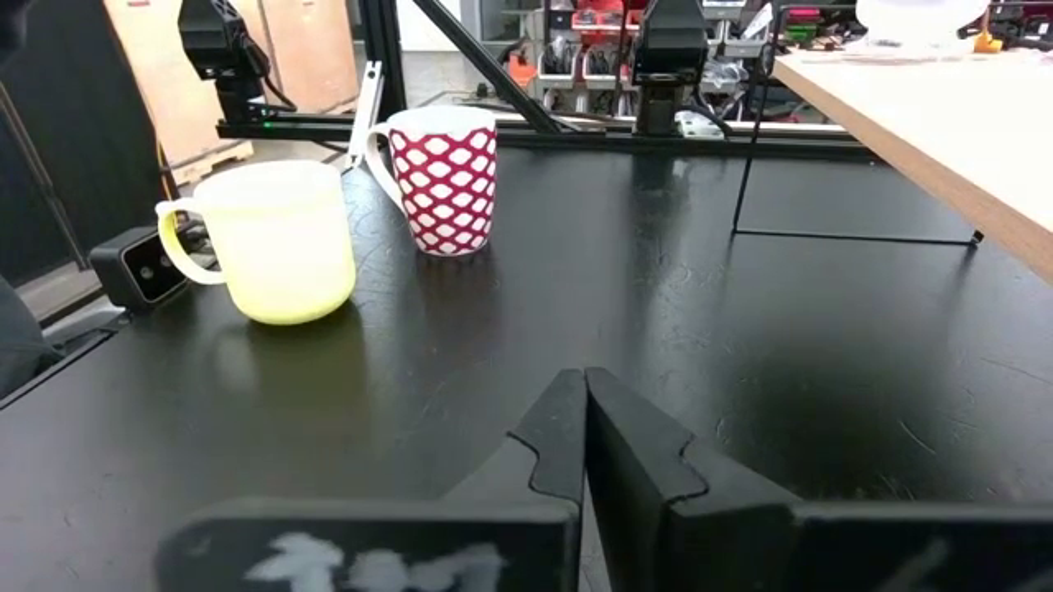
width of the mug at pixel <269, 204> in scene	12.4 cm
